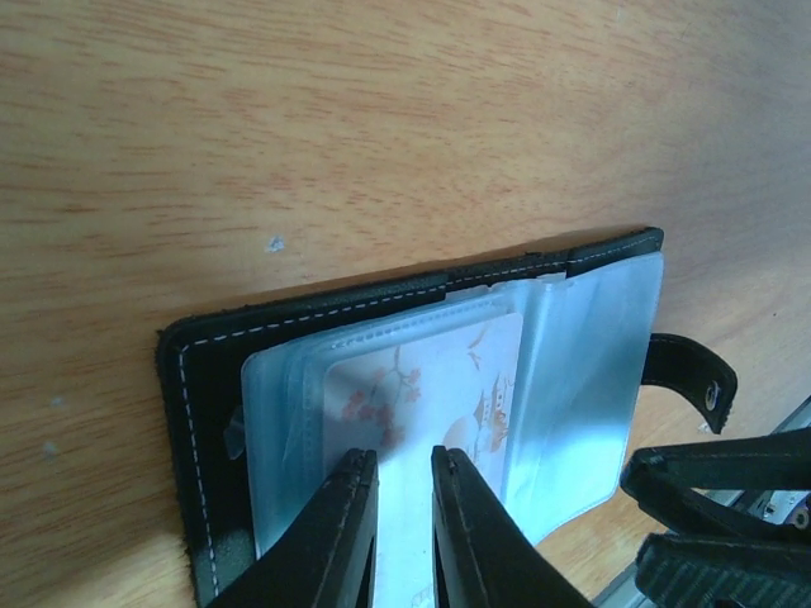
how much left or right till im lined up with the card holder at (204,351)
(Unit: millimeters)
31 left
